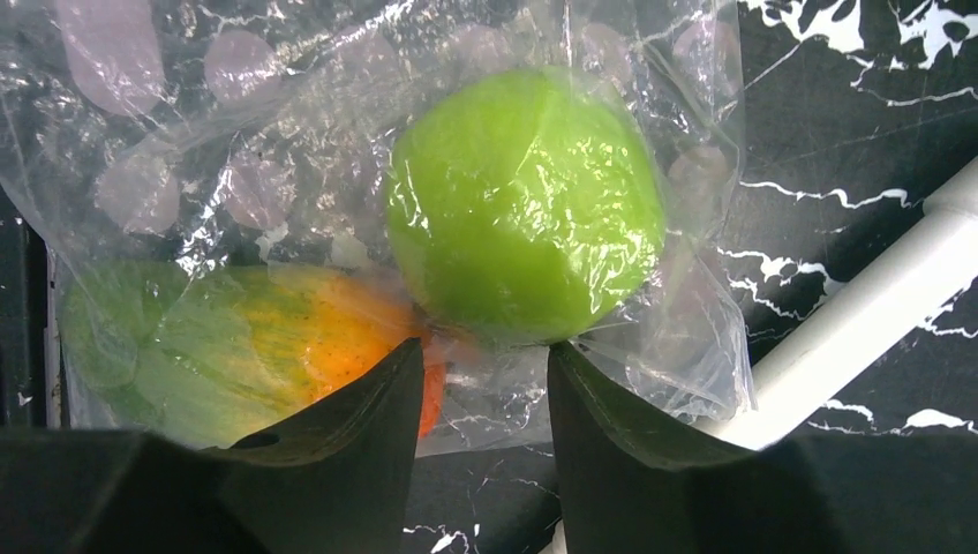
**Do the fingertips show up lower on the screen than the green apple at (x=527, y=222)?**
yes

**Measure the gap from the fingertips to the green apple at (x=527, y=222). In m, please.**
0.051

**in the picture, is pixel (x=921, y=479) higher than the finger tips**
no

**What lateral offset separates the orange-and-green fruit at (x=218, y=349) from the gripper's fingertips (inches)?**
left by 2.9

